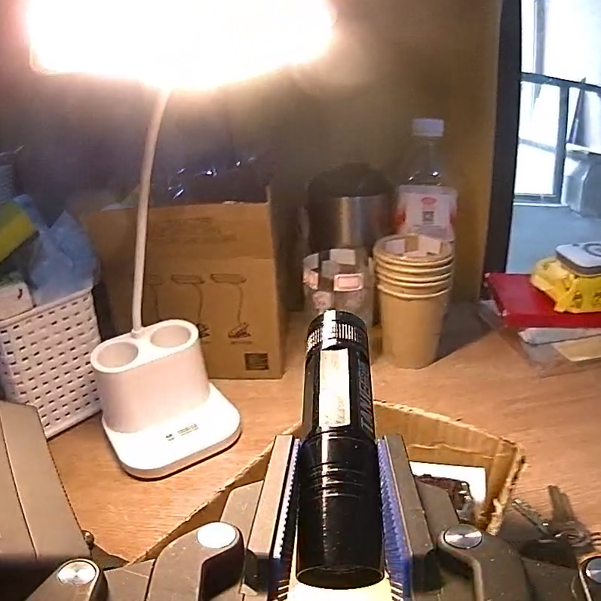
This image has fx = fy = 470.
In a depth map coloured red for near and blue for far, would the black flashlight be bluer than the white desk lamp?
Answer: No
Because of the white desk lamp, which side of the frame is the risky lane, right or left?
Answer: Left
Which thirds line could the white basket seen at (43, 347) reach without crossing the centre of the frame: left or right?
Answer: Left
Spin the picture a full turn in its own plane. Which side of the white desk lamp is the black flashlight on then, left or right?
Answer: Right
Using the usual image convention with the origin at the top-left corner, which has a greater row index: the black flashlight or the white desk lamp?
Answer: The black flashlight
